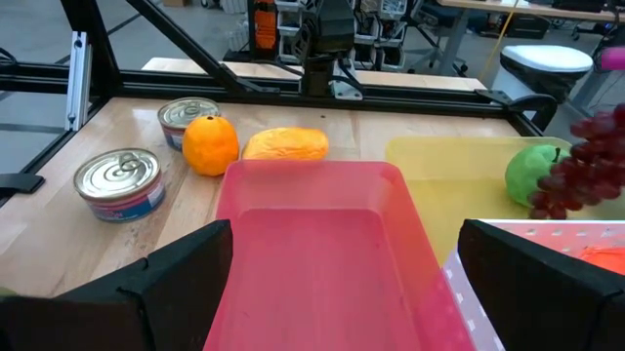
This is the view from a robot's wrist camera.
Question: If a right-to-left scan line sweeps across the photo, does it pass the gripper before or after the green apple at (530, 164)?
Answer: after

Question: To place a caption next to the green apple inside the gap between the green apple and the gripper, should it sit to the right or left of the green apple?
Answer: left

